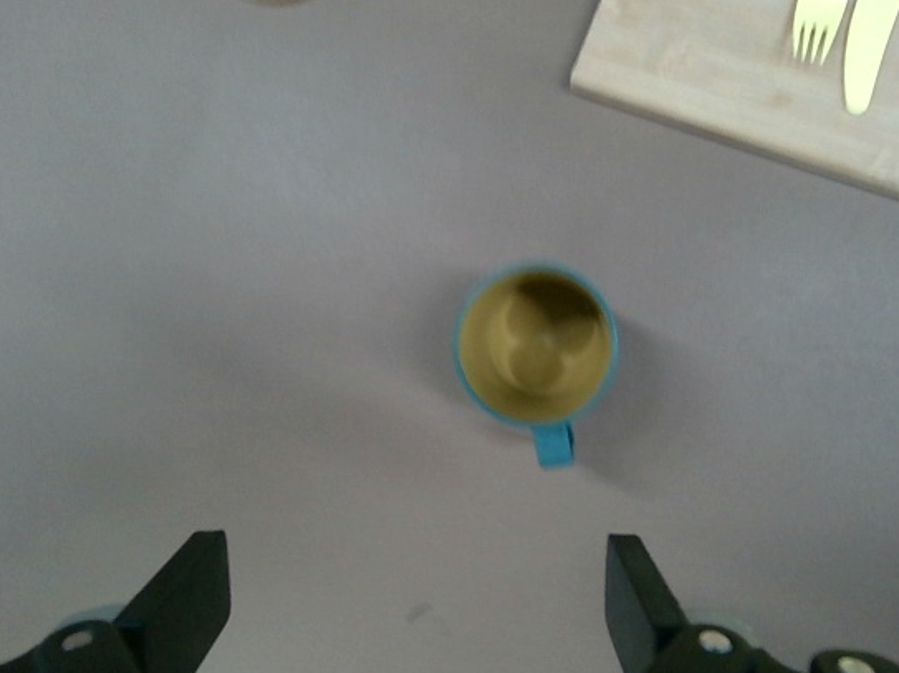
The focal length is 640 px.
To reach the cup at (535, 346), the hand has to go right.
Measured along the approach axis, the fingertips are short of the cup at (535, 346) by 0.250 m.
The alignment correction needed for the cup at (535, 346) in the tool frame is 0.060 m to the right and 0.029 m up.
